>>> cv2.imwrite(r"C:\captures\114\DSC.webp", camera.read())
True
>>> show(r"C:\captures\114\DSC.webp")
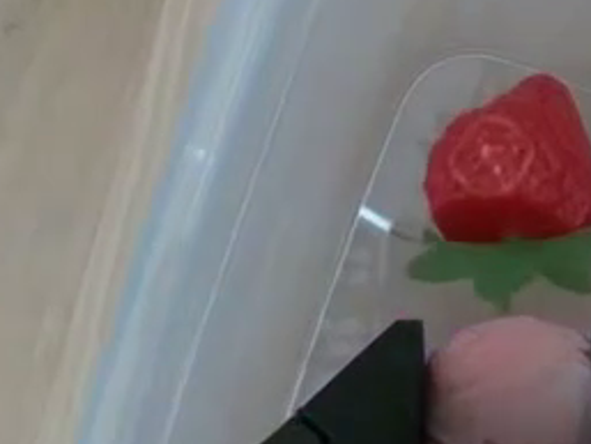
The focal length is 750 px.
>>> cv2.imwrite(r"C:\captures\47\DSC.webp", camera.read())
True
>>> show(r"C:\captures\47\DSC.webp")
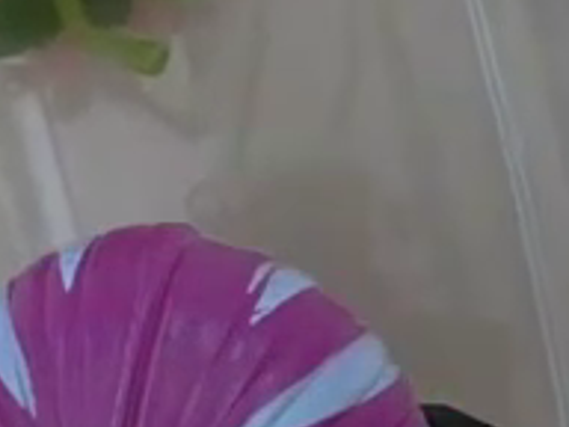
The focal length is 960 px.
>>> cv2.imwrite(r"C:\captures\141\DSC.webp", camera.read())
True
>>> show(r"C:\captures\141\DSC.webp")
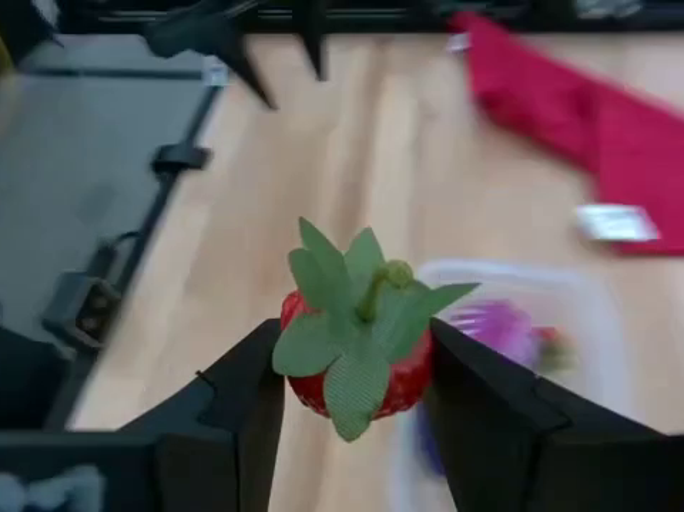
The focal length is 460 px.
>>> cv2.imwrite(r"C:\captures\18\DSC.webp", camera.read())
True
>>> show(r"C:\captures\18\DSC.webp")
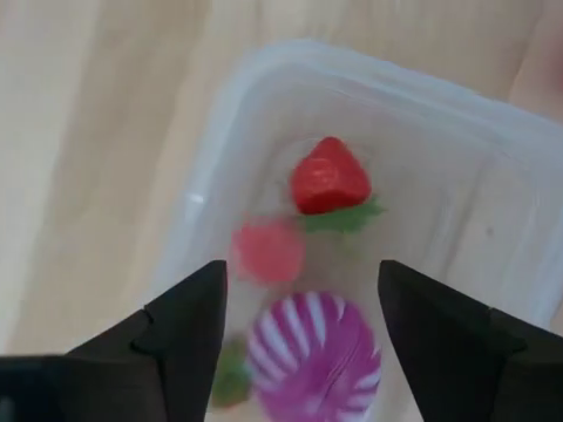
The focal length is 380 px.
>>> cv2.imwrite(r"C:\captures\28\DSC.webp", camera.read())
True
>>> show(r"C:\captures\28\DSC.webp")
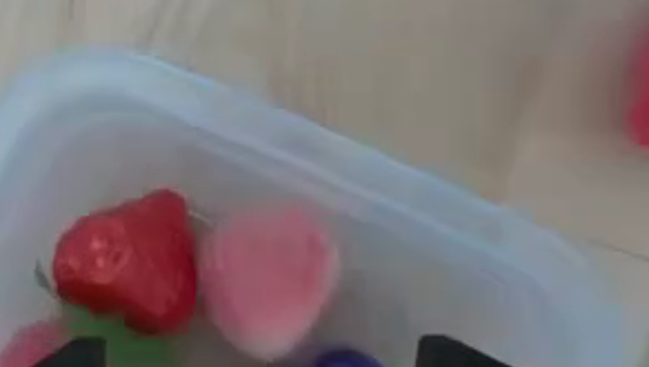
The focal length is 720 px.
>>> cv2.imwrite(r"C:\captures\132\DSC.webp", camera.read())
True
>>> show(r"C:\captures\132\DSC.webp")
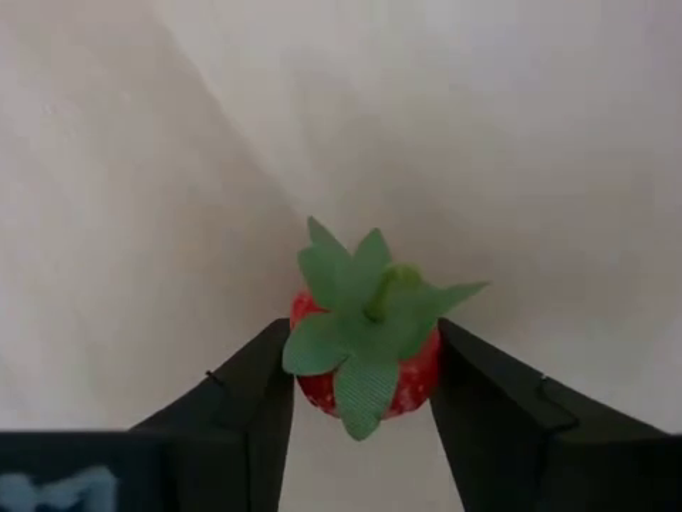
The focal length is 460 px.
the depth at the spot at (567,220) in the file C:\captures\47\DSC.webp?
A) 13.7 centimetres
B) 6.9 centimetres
A
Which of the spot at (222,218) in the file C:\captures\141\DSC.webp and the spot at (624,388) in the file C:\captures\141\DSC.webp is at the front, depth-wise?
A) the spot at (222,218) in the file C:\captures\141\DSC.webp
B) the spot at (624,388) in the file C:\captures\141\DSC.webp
B
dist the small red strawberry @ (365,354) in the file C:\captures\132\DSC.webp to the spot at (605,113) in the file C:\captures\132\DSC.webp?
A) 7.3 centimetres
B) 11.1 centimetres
A
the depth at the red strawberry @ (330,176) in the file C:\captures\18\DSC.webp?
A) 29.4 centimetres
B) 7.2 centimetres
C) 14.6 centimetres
C
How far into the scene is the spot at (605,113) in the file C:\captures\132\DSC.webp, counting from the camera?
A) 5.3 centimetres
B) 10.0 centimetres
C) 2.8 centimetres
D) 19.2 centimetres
B
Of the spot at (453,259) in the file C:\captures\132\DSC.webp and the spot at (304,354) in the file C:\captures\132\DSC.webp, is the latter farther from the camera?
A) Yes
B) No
B
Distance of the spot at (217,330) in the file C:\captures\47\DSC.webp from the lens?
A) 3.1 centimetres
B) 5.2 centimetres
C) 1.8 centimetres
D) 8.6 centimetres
D
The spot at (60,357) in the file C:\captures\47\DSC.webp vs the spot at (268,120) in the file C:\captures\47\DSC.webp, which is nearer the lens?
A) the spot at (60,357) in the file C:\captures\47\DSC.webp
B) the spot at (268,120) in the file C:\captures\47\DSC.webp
A
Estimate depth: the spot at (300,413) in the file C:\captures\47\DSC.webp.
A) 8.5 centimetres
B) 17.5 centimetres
A
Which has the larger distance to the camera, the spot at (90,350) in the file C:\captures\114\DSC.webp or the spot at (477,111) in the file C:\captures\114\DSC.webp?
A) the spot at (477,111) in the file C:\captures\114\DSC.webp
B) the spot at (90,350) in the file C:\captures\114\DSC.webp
B
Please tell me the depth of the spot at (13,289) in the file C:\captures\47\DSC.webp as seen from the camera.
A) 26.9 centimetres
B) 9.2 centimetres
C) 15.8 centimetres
B
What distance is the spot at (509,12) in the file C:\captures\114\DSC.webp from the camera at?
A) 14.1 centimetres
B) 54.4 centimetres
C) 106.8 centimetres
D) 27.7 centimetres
A
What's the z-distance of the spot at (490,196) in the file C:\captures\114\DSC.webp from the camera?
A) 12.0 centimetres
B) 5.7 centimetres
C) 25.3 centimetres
A
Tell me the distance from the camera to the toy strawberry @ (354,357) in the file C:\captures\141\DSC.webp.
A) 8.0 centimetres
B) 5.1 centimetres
A
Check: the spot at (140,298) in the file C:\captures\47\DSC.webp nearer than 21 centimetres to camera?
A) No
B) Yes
B
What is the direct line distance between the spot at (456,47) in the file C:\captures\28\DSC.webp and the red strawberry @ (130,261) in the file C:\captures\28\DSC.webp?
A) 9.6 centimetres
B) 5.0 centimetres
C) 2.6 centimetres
A
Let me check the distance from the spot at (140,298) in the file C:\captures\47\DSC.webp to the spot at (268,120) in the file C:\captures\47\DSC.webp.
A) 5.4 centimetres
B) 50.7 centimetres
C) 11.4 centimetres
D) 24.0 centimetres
A
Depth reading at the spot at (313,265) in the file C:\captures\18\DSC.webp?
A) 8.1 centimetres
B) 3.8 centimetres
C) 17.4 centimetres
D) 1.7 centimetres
C
